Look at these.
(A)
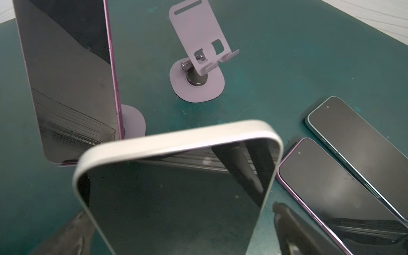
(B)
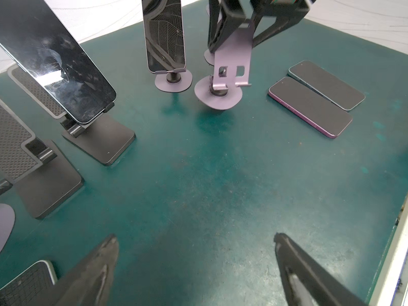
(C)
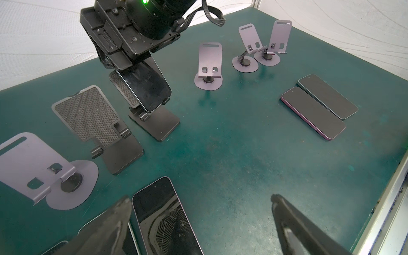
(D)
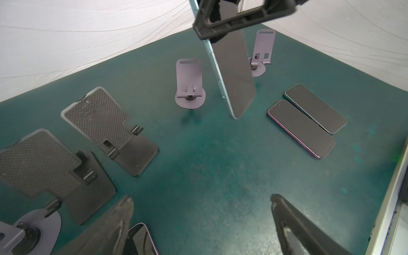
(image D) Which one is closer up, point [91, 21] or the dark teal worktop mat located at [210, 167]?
dark teal worktop mat located at [210, 167]
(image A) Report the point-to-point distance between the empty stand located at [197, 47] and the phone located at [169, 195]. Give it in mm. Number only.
184
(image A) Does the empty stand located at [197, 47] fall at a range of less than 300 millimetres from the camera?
Yes.
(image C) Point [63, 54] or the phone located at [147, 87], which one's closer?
phone located at [147, 87]
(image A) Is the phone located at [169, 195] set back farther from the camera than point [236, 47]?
No.
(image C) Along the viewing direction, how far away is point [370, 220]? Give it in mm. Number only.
259
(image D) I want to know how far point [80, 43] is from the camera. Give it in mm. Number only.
413
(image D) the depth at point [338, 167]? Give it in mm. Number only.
297
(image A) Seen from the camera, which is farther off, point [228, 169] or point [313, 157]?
point [313, 157]
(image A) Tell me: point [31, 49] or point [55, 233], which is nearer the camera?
point [55, 233]
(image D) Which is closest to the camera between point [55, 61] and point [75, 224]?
point [75, 224]
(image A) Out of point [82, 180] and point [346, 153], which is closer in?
point [82, 180]
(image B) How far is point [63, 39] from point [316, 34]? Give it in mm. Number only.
612
